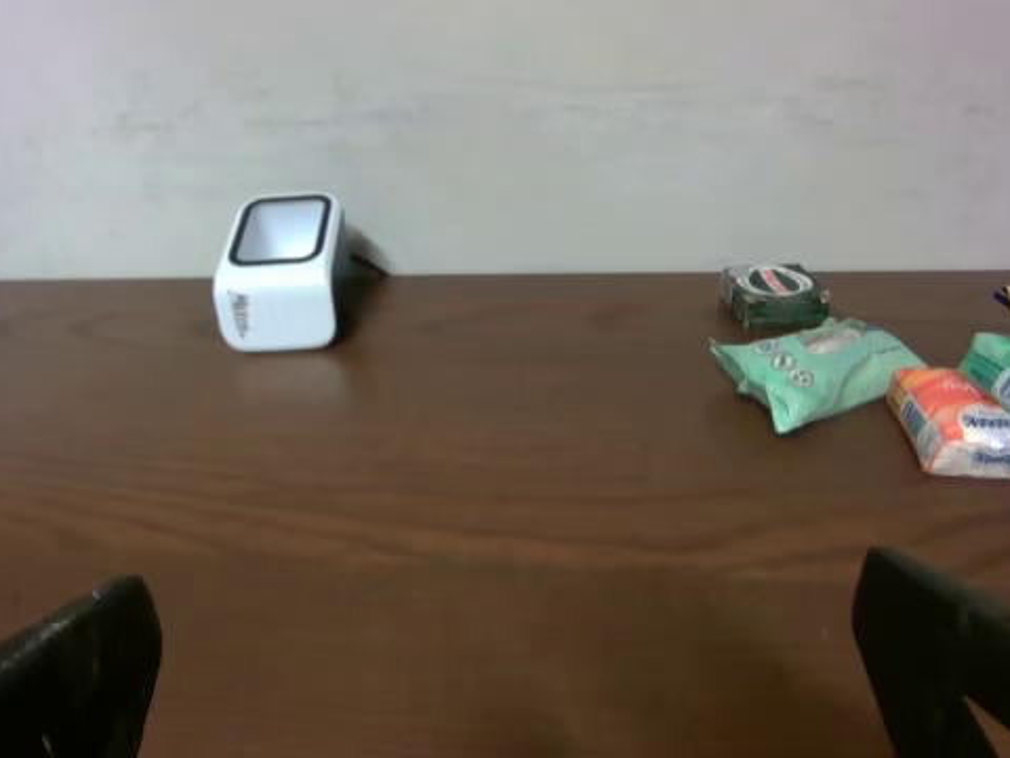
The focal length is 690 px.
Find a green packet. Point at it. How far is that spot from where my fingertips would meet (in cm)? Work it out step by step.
Where the fingertips would meet: pixel (489, 626), depth ≈ 9.5 cm
Green packet: pixel (821, 369), depth ≈ 39.5 cm
Ahead = object depth - fingertip depth = 39.5 - 9.5 = 30.0 cm
Right of the fingertips ≈ 19.3 cm
Down from the fingertips ≈ -3.8 cm
Total distance = sqrt(ahead^2 + right^2 + down^2) = sqrt(30.0^2 + 19.3^2 + (-3.8)^2) = 35.9 cm
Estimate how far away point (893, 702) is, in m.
0.09
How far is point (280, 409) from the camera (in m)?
0.46
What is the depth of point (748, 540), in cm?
32.9
